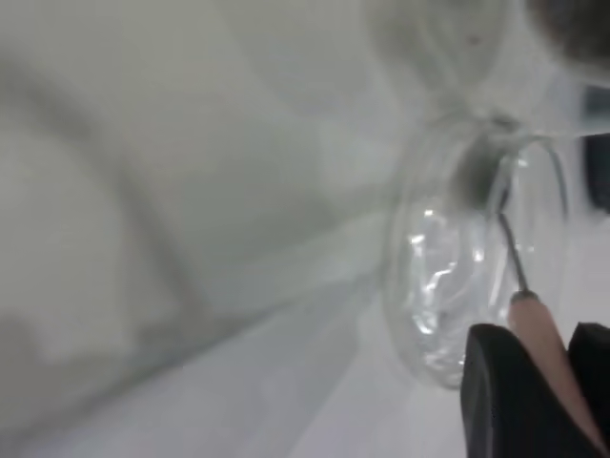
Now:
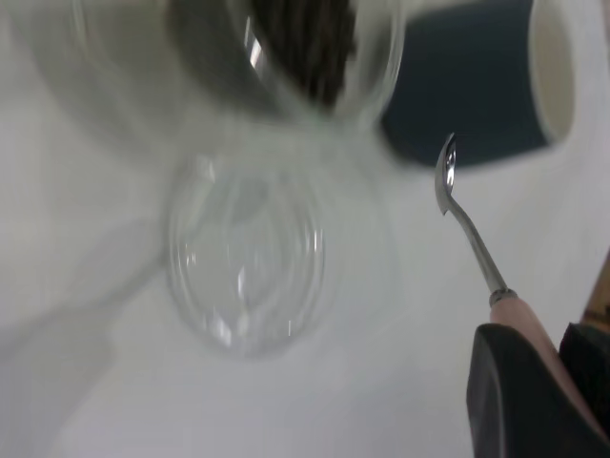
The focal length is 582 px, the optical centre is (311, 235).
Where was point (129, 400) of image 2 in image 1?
[338, 400]
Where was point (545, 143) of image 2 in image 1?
out of view
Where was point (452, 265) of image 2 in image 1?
out of view
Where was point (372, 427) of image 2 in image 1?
out of view
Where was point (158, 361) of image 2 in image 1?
[374, 358]
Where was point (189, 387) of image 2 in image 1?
[392, 405]
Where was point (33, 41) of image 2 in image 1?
out of view
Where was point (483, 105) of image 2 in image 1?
out of view
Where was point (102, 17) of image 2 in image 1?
out of view
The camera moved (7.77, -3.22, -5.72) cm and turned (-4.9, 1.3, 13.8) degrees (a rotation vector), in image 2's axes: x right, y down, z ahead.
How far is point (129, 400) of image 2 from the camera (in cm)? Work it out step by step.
Match in image 1: (338, 400)
Lens distortion: small
Corrected for the turn = (338, 400) rotated by (4.9, -1.3, -13.8) degrees = (356, 338)
Shift in x = 356 - 129 = 227 px
Pixels from centre = 356 - 311 = 45 px
Depth = (focal length * move right - pixels from centre * move ahead) / shift = (582 * 7.77 - 45 * (-5.72)) / 227 = (4522.14 - (-257.4)) / 227 = 4779.54 / 227 = 21.1 cm
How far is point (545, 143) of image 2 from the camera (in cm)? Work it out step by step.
Match in image 1: out of view, so can't triangulate
Estimated depth ~ 30.8 cm
